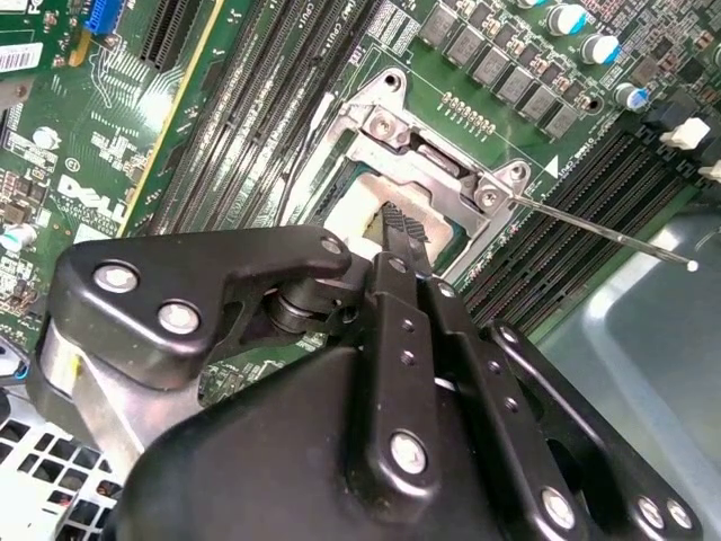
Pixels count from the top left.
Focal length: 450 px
Operator: distance camera pixel (50, 452)
Give it in centimetres.
Robot: 24
Operator: distance camera pixel (708, 375)
Give it in centimetres.
Robot: 14
Operator: distance camera pixel (408, 382)
Give it in centimetres.
Robot: 8
Operator: distance camera pixel (276, 150)
Give it in centimetres.
Robot: 16
Operator: distance camera pixel (78, 42)
Give it in centimetres.
Robot: 13
Operator: distance camera pixel (567, 236)
Give it in centimetres.
Robot: 17
Operator: If you measured straight from pixel (708, 375) to pixel (276, 150) with a ruler, what would you get? Give it in centimetres.
Robot: 16
